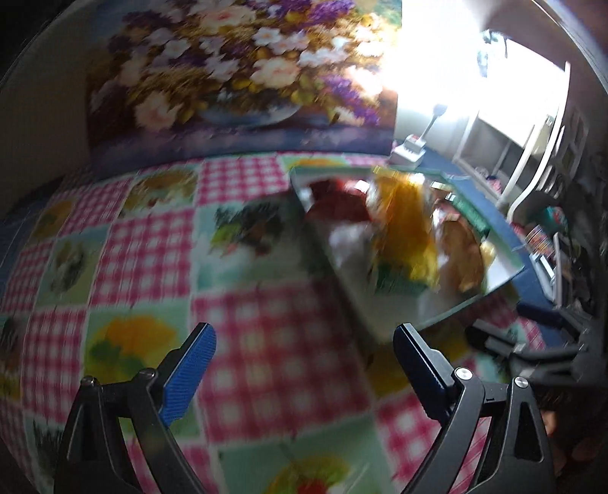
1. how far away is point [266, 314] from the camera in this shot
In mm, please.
roughly 173 millimeters
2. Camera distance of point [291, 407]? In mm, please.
roughly 129 millimeters
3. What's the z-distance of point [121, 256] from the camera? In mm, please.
roughly 191 millimeters
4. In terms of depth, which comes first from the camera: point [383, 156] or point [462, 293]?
point [462, 293]
